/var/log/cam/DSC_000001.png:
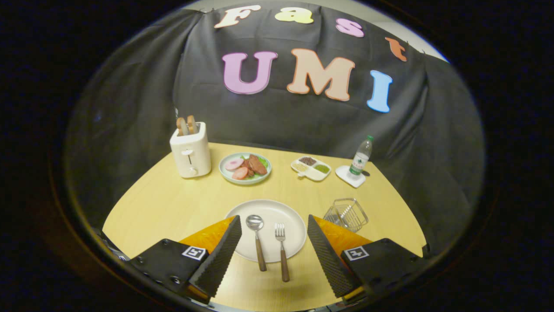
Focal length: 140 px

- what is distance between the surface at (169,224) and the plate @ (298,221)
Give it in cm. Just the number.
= 37.9
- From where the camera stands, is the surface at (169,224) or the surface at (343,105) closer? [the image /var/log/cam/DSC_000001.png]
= surface at (169,224)
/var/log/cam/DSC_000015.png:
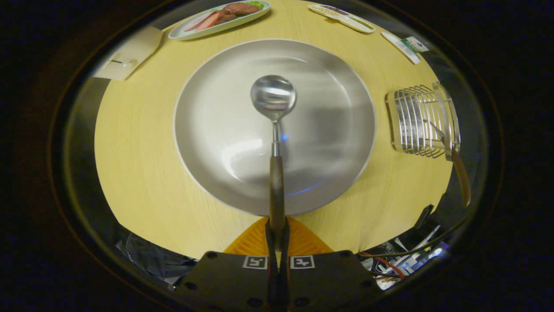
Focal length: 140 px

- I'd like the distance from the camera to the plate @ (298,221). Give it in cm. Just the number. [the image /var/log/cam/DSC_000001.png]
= 34.6
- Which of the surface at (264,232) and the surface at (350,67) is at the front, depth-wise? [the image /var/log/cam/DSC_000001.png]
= surface at (264,232)
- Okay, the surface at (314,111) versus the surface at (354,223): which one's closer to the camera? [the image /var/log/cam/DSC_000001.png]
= surface at (354,223)
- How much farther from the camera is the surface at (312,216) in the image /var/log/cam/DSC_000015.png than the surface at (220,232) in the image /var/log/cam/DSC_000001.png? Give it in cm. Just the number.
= 7.9
